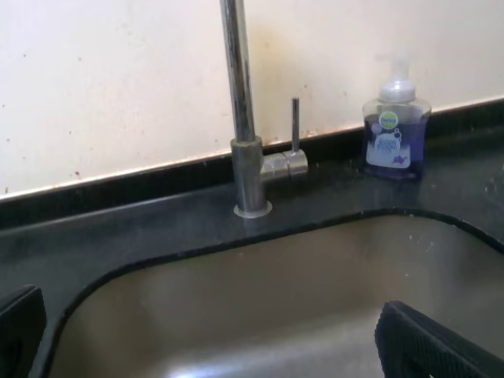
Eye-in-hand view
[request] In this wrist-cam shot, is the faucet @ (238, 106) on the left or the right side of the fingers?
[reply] right
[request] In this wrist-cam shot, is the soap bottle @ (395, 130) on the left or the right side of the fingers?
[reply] right
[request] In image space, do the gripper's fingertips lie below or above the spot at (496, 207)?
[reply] below
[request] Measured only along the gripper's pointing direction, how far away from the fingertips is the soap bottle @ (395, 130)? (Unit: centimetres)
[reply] 35.0 centimetres
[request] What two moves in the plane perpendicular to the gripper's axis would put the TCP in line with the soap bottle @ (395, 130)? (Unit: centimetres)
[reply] 22.8 centimetres to the right, then 6.3 centimetres down
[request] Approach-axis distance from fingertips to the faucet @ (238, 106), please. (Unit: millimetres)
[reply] 299 millimetres
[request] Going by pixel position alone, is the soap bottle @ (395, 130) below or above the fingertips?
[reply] above
